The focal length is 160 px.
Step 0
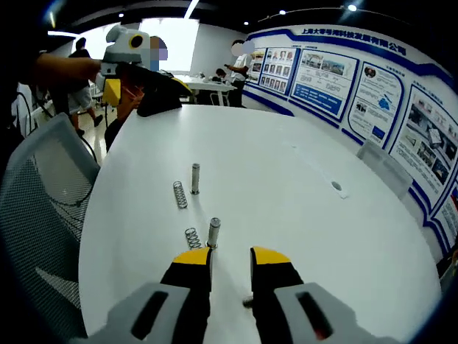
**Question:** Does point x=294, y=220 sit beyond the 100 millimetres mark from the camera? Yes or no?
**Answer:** Yes

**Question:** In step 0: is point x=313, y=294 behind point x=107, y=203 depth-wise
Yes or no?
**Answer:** No

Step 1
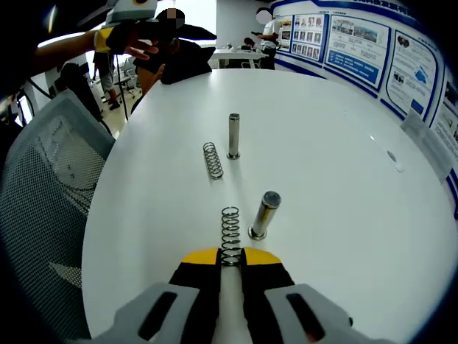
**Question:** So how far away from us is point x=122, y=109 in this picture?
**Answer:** Roughly 2276 millimetres from the viewpoint.

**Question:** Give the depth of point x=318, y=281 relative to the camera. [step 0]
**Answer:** It's 156 millimetres away.

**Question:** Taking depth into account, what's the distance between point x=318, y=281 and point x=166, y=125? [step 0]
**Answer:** I get 576 millimetres.

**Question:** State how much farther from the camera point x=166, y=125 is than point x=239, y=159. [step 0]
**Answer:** Roughly 104 millimetres.

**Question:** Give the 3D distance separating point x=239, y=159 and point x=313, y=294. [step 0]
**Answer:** About 351 millimetres apart.

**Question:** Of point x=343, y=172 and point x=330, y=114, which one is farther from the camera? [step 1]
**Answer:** Point x=330, y=114 lies farther out.

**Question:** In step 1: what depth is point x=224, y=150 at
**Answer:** 206 millimetres or so.

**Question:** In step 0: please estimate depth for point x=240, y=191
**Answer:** The depth is 289 millimetres.

